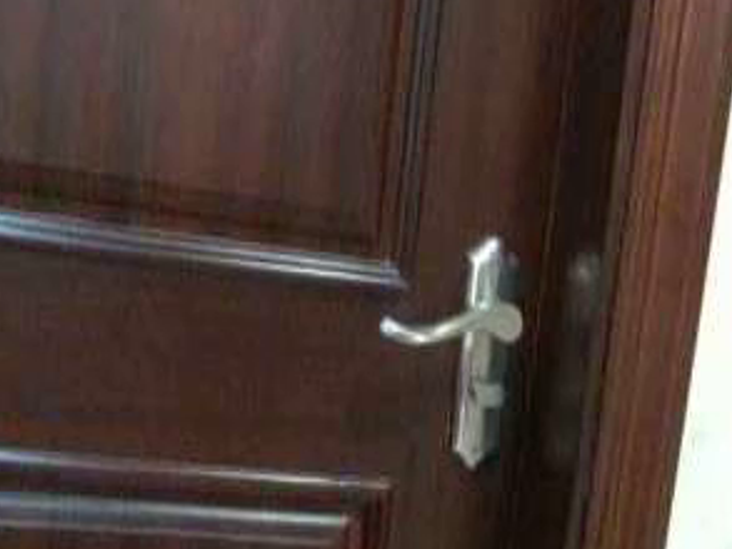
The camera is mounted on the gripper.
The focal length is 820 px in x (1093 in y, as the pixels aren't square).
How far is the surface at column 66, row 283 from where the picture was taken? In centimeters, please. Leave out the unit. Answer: 59.1
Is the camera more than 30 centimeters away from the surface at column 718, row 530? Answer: yes
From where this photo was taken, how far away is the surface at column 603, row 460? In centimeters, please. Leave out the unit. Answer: 58.7
